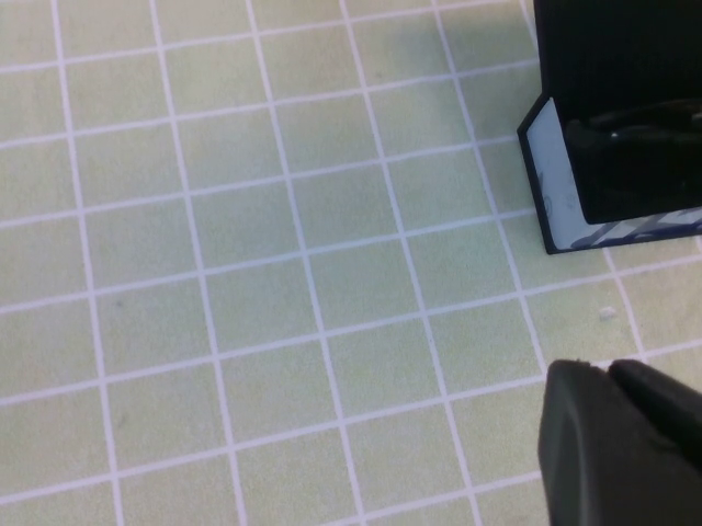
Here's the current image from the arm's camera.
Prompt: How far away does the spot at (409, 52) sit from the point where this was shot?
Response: 35.0 centimetres

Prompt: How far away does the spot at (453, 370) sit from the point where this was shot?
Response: 30.0 centimetres

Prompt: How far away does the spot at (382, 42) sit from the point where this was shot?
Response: 35.1 centimetres

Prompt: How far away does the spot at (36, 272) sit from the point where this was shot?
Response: 30.2 centimetres

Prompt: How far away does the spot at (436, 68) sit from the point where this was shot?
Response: 34.8 centimetres

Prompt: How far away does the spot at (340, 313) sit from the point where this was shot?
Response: 30.5 centimetres

